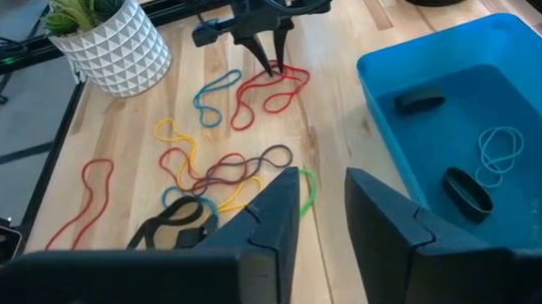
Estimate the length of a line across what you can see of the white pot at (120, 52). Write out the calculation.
Actual span: about 12.5 cm
Opposite edges: (84, 72), (154, 27)
Span in pixels = sqrt((154 - 84)^2 + (72 - 27)^2) = 83 px
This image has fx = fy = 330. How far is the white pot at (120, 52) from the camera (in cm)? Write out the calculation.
Distance = focal length * actual span / span in pixels = 330 * 12.5 / 83 = 49.7 cm
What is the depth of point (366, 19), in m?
0.517
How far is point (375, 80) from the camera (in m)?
0.396
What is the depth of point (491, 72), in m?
0.399
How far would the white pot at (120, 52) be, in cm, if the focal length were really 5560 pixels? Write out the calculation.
Distance = focal length * actual span / span in pixels = 5560 * 12.5 / 83 = 837.3 cm
